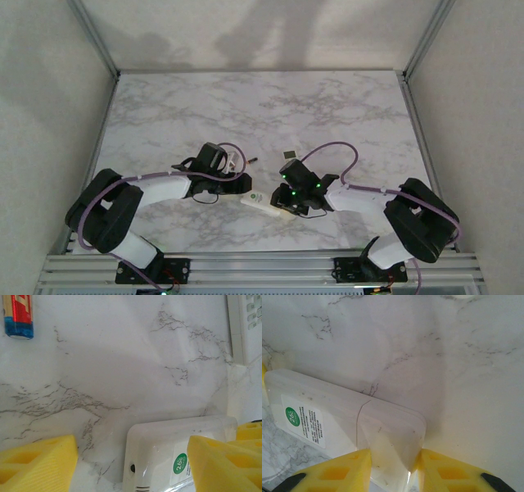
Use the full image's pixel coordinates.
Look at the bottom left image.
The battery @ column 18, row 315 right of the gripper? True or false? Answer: False
